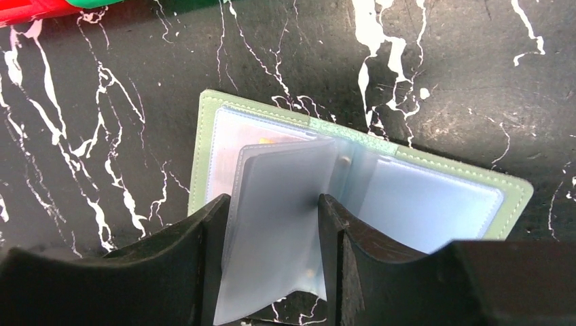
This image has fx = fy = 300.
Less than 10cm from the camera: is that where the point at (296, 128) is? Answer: No
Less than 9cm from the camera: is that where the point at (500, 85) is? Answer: No
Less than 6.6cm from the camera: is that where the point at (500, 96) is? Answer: No
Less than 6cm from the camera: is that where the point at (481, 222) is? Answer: No
